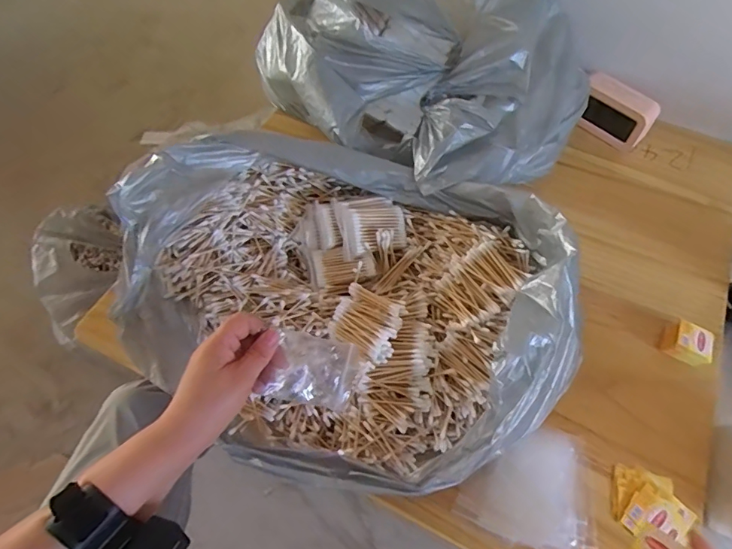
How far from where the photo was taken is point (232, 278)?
577mm

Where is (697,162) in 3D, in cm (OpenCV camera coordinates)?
(56.0, -18.9, 74.9)

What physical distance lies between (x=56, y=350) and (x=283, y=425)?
87.0cm

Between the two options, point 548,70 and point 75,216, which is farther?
point 75,216

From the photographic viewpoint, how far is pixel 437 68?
63.4 centimetres

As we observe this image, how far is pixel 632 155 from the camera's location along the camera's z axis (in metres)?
0.757

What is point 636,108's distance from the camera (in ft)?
2.303

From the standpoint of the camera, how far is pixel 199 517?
926 millimetres

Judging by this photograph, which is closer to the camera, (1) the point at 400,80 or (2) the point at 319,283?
(2) the point at 319,283

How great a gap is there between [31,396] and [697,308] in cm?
131.4

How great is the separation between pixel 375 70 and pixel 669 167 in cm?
51.8

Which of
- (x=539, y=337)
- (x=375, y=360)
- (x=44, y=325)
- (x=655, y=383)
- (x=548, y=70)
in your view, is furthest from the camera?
(x=44, y=325)

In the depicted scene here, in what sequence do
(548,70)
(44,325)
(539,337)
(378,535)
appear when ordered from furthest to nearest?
(44,325) > (378,535) > (548,70) > (539,337)

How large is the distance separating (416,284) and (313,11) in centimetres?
45.3

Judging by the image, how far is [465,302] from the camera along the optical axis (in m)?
0.515

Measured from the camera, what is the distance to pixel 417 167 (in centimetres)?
57.0

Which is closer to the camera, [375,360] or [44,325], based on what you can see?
[375,360]

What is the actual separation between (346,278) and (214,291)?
0.166m

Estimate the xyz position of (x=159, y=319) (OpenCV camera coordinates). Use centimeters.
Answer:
(-23.3, 5.2, 53.2)

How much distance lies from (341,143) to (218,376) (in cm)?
34.9

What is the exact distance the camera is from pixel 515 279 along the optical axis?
51.2 cm

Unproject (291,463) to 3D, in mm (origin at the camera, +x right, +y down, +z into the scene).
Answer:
(-72, 185, 452)

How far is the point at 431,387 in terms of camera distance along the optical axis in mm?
490
